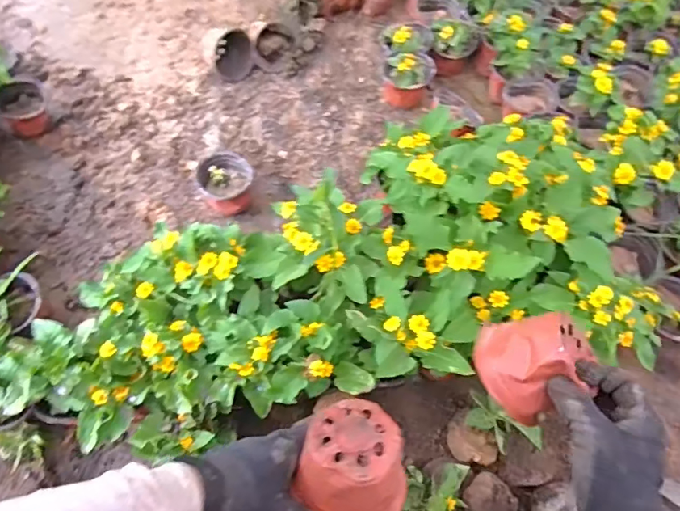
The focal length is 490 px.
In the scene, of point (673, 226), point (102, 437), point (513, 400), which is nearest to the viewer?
point (513, 400)

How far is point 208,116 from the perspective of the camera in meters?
1.01

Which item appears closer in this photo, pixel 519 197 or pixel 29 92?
pixel 519 197

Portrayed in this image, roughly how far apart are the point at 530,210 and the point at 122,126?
0.78m

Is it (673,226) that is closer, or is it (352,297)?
(352,297)

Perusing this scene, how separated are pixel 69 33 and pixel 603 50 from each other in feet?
3.73

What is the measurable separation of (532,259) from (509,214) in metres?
0.10

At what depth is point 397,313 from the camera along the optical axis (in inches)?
23.27

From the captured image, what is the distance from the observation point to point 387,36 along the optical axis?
1.04m

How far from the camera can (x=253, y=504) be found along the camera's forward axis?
1.107 feet

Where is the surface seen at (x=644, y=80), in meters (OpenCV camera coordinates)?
(0.575, -0.325, 1.004)

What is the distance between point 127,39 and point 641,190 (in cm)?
105.6

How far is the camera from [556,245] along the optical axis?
63.0cm

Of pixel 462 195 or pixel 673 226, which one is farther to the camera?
pixel 673 226

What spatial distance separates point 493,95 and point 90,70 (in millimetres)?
842

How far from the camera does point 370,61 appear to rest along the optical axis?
3.648 ft

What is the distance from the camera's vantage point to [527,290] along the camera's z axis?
0.61 meters

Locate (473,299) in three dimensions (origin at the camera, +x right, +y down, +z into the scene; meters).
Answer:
(0.166, 0.058, 0.621)

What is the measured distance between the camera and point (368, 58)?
1118 millimetres

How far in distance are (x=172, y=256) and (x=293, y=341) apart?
212 millimetres

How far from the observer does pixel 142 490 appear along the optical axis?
29.6 cm

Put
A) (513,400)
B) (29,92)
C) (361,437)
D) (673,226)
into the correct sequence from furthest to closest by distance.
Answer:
1. (29,92)
2. (673,226)
3. (513,400)
4. (361,437)

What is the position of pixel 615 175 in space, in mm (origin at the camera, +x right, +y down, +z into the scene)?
(397, -112, 750)
